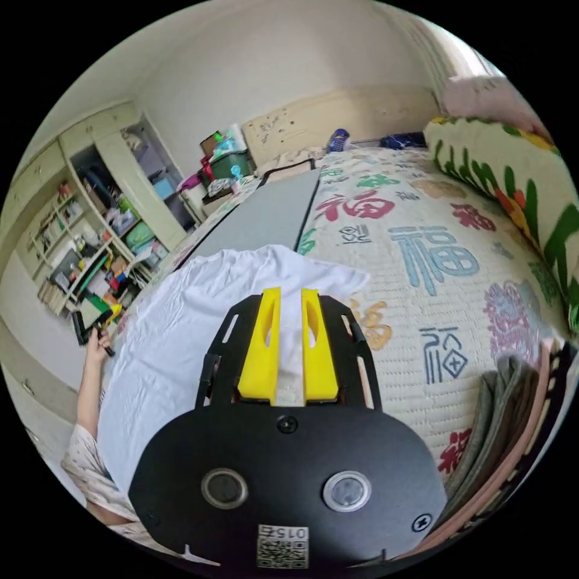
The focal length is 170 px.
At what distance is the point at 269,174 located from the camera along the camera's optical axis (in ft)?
5.538

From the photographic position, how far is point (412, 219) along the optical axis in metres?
0.390

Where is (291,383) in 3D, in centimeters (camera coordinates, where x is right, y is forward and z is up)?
(0.4, 25.6, -14.5)

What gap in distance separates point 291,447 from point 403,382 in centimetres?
23.9

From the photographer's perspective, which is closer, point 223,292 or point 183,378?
point 183,378

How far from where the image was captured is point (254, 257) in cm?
52.0

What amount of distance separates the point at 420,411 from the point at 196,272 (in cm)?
74.2

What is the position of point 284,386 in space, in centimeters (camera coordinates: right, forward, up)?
(-0.6, 25.7, -15.0)

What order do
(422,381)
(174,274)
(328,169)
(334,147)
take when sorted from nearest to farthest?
(422,381) → (174,274) → (328,169) → (334,147)

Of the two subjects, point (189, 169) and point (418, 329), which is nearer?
point (418, 329)

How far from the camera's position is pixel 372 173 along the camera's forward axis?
747 millimetres

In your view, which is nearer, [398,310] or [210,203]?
[398,310]

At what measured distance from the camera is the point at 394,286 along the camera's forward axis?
292 mm

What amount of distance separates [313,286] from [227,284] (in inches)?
9.48

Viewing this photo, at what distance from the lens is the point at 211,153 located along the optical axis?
2073 mm

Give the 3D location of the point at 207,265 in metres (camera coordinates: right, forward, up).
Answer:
(-0.309, 0.597, 0.114)

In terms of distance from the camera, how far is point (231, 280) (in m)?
0.463

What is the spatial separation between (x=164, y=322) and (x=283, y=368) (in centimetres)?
45.8

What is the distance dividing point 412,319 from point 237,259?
0.492m

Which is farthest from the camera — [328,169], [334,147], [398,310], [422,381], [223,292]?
[334,147]

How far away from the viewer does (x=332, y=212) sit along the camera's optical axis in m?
0.542

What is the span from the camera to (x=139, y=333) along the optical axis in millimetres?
520

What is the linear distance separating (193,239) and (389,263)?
4.170ft
